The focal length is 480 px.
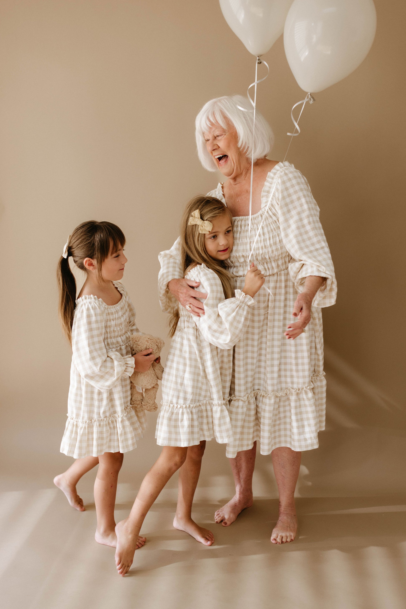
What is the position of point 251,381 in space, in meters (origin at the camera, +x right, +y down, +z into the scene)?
(0.19, 0.30, 1.91)

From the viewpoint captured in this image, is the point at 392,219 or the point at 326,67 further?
the point at 392,219

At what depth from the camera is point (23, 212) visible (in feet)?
8.89

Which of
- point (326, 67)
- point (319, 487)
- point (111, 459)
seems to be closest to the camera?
point (326, 67)

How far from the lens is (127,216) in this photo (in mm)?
2668

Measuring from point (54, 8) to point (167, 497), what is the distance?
2.56m

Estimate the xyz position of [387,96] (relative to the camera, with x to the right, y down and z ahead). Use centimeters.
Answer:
(93, -105, 244)

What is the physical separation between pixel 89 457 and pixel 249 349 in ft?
2.98

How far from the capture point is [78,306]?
1.81 meters

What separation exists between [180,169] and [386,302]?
1.33m

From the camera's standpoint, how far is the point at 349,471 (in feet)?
8.17

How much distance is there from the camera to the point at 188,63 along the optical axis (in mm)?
2504

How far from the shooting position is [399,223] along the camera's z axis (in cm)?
255

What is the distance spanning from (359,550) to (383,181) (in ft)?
5.75

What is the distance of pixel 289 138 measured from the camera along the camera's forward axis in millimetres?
2523

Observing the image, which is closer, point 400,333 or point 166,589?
point 166,589

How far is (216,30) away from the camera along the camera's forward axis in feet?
8.13

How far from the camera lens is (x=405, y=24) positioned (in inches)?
93.7

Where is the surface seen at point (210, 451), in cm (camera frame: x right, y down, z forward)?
(4, 82, 270)

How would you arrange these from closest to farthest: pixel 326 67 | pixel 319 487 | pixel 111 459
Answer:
1. pixel 326 67
2. pixel 111 459
3. pixel 319 487

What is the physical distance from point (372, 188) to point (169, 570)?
203 cm

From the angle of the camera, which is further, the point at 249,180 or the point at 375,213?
the point at 375,213

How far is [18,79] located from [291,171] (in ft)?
5.53
